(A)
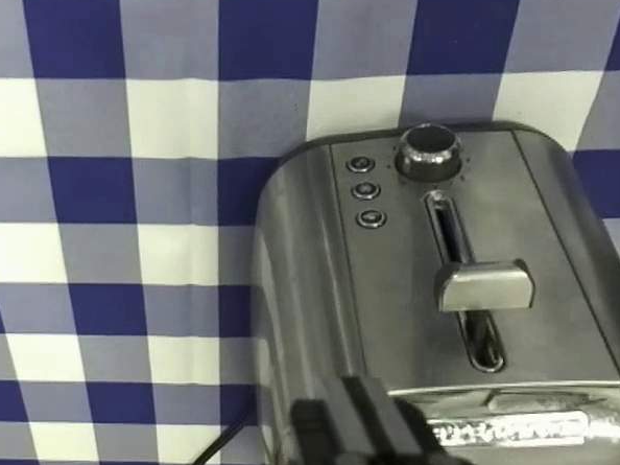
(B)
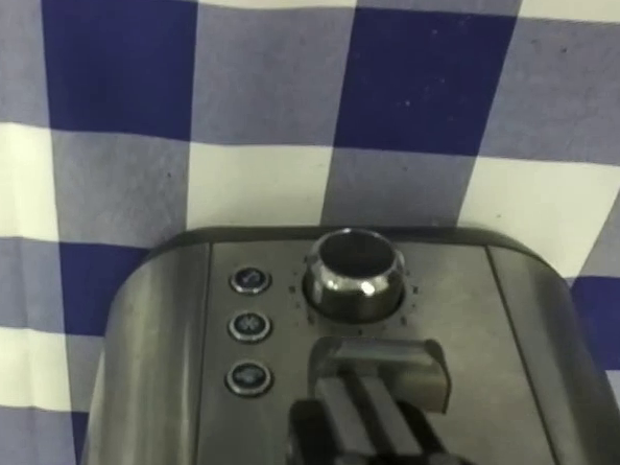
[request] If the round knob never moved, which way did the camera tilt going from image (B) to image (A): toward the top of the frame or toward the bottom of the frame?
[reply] toward the bottom of the frame
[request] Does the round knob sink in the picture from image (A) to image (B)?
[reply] yes
